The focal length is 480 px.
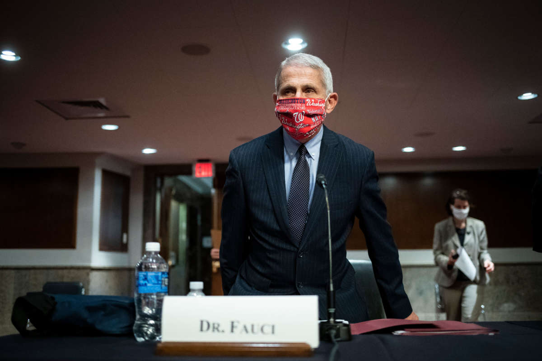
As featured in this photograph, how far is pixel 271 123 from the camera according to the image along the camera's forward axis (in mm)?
6121

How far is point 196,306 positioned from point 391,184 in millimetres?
7873

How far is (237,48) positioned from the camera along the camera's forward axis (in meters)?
3.90

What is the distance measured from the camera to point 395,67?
4.32m

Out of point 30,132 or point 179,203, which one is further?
point 179,203

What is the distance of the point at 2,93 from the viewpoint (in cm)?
486

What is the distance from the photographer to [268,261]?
1.45m

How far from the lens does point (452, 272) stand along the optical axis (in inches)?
183

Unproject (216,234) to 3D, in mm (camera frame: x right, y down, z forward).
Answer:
(-737, 731, 6461)

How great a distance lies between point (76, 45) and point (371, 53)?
2383mm

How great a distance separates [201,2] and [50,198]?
574 cm

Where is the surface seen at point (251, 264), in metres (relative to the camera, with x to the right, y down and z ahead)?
(-0.06, 0.26, 1.51)

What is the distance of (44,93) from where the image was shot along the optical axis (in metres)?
4.88

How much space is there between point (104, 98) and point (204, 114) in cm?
115

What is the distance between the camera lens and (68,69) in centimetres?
429

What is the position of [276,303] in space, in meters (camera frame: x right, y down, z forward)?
(0.01, 0.24, 0.92)

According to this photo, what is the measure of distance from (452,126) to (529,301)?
3624 mm

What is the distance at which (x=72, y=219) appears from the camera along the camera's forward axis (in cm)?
768

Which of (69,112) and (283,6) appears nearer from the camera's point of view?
(283,6)

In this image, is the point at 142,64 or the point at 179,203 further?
the point at 179,203

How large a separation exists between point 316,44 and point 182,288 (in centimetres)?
727

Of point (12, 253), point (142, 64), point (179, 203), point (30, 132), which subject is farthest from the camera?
point (179, 203)

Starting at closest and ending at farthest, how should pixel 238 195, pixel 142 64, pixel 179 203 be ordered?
pixel 238 195 → pixel 142 64 → pixel 179 203
